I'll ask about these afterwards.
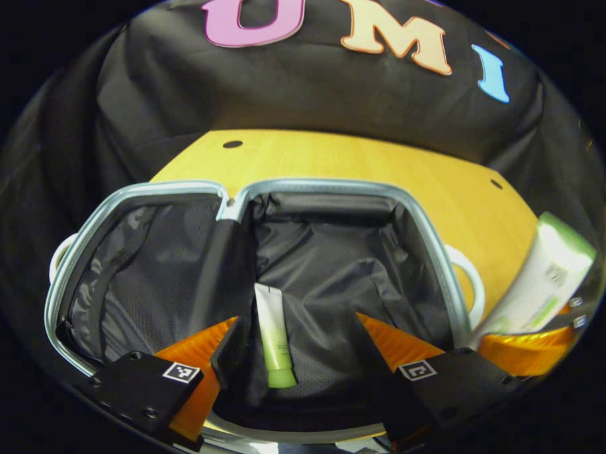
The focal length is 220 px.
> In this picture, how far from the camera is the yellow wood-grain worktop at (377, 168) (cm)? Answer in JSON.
{"estimate_cm": 47.1}
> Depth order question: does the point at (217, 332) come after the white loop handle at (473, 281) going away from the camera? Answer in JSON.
{"estimate": false}
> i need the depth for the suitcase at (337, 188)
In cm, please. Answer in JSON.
{"estimate_cm": 26.8}
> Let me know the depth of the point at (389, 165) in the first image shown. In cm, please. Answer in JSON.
{"estimate_cm": 49.1}
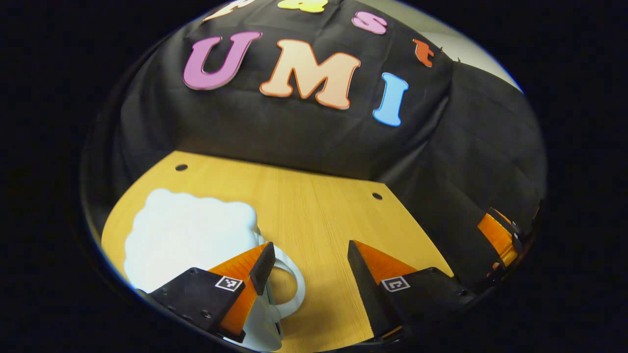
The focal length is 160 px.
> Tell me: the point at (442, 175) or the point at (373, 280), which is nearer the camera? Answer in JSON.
{"estimate": "point at (373, 280)"}
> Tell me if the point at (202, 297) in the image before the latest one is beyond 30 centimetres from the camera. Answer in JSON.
{"estimate": false}
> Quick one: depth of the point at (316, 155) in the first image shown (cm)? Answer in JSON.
{"estimate_cm": 49.5}
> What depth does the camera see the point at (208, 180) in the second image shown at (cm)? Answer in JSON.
{"estimate_cm": 46.4}
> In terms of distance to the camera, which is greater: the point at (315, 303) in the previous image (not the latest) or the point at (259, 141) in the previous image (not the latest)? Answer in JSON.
{"estimate": "point at (259, 141) in the previous image (not the latest)"}
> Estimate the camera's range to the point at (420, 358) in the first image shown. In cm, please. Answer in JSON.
{"estimate_cm": 7.1}
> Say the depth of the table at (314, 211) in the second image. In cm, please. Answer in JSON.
{"estimate_cm": 48.8}
